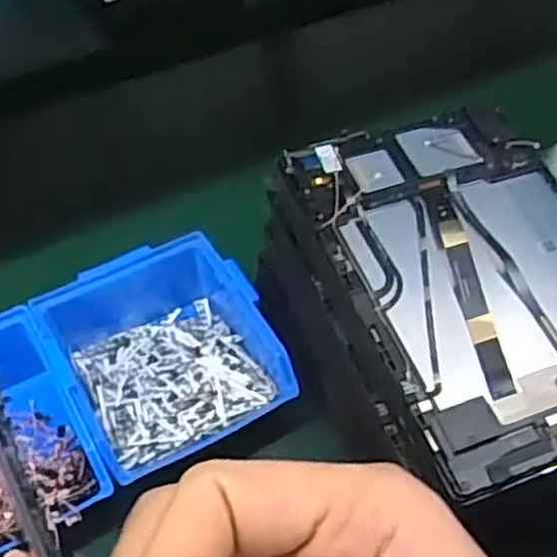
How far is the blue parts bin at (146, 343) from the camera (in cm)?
49.9
